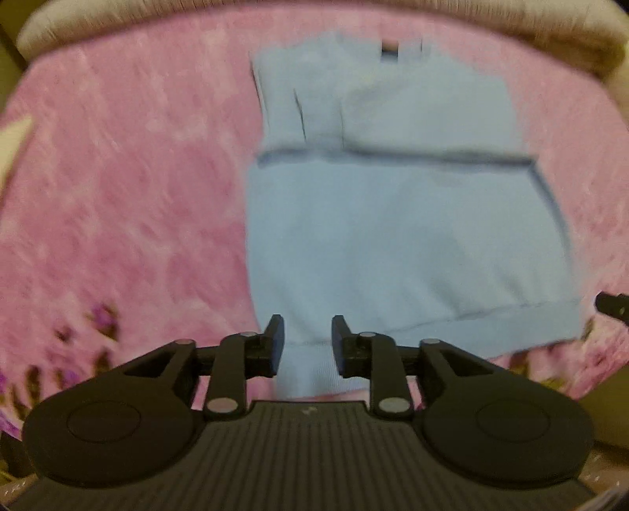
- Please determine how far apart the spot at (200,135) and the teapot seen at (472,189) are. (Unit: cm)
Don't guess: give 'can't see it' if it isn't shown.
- can't see it
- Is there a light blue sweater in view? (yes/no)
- yes
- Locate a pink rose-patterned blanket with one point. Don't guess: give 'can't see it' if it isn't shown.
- (117,196)
